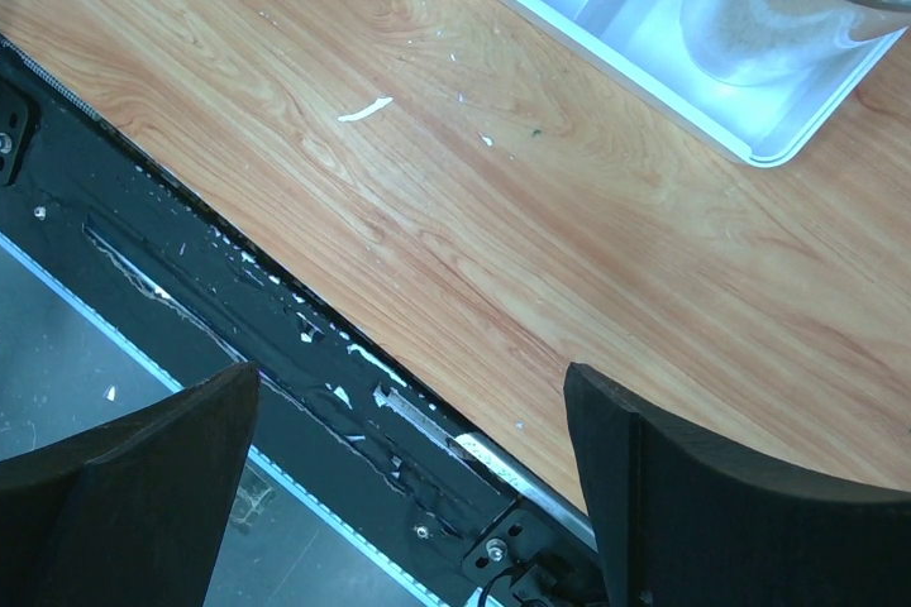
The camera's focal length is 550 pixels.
1. How far past the fingertips, in the pointing direction, is the white tray seen at [754, 120]? Answer in a sentence.
The fingertips would draw level with the white tray seen at [754, 120] after a forward move of 5.5 inches.
2. Relative to the TCP, is the white tray seen at [754, 120] off to the right? Write 1 for yes and 0 for no.
1
